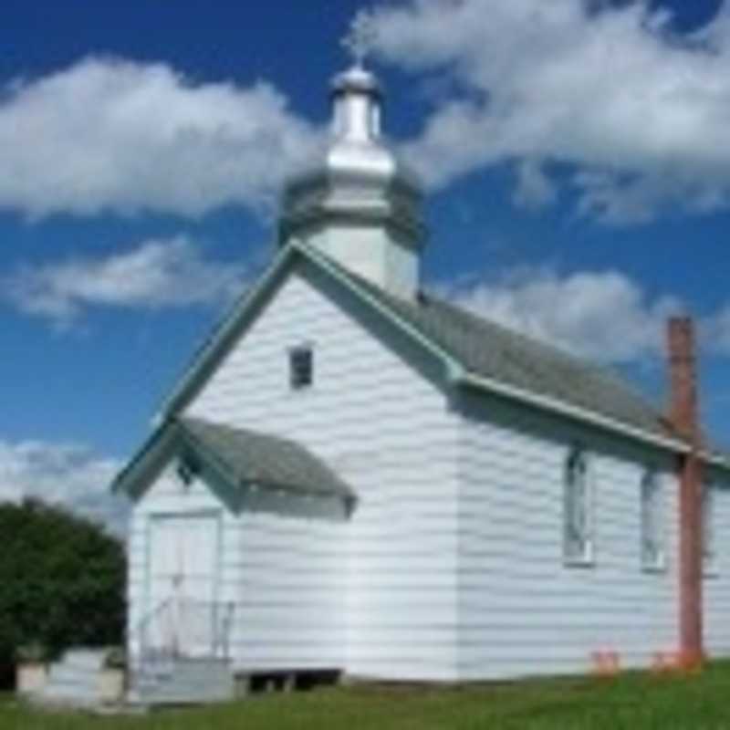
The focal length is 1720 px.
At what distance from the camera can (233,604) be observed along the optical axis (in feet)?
81.4

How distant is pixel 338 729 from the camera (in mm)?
19328

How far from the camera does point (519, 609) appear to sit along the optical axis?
27234mm

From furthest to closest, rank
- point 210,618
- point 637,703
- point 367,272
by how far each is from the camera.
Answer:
point 367,272 > point 210,618 > point 637,703

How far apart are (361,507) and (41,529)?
651cm

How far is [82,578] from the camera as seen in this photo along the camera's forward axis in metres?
29.8

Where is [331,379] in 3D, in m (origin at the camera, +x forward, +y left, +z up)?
(27.83, 0.54, -0.23)

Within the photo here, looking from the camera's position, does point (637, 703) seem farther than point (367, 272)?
No

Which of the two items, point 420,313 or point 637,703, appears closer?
point 637,703

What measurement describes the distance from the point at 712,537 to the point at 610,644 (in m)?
6.78

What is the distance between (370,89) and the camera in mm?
30859

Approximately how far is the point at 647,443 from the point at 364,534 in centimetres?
759

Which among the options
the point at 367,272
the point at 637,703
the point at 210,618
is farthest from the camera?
the point at 367,272

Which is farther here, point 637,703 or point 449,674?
point 449,674

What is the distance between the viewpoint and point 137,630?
26.5m

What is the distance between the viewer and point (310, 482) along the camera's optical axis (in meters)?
26.3

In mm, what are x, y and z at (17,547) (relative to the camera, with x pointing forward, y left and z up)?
(29547, 5977, -3149)

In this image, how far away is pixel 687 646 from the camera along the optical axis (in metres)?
33.4

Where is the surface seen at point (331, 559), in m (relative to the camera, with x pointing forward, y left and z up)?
(26.69, 0.52, -3.03)

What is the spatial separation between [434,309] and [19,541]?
8303 mm

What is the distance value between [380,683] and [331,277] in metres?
6.58

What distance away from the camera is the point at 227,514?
25.2 meters

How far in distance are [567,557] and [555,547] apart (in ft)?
2.03
